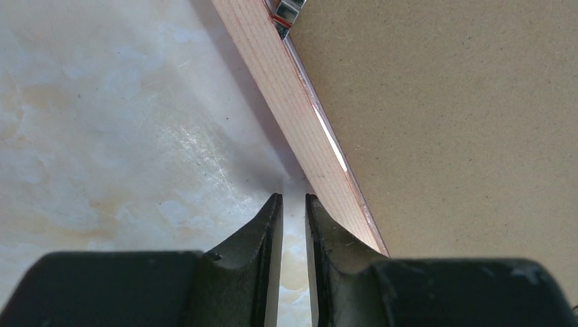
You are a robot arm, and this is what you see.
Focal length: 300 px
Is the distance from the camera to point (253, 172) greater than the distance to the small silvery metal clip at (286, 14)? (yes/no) Yes.
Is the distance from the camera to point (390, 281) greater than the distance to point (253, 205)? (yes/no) No.
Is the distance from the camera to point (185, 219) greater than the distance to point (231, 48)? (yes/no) Yes.
